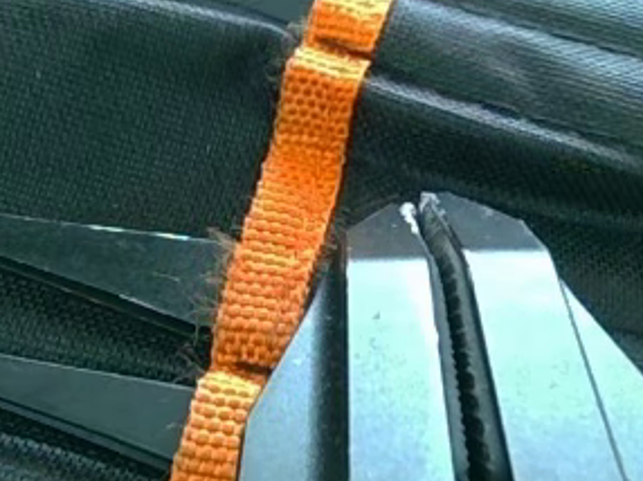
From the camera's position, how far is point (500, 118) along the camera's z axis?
0.114 m

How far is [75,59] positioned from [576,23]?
0.069 meters

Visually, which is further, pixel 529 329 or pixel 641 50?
pixel 641 50

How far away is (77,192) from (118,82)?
16mm

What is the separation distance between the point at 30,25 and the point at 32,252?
0.034 meters

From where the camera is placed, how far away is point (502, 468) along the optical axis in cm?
6.1

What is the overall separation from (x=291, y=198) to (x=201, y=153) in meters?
0.014

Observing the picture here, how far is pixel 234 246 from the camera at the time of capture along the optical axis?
4.26 inches

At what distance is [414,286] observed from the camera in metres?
0.076

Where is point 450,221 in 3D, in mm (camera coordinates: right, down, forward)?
(13, -2, 92)

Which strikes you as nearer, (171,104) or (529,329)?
(529,329)

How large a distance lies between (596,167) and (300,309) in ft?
0.139

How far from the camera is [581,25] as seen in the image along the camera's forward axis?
0.122m

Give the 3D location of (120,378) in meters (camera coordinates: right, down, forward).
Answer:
(-0.022, 0.015, 0.099)

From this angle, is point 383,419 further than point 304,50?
No

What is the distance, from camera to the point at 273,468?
2.48 inches

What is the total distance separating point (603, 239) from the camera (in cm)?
11.6

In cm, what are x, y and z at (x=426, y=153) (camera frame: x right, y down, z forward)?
(1.4, -1.2, 11.7)

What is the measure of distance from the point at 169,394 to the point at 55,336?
1.6 cm

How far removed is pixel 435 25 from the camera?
11.6cm

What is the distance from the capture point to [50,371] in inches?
3.89
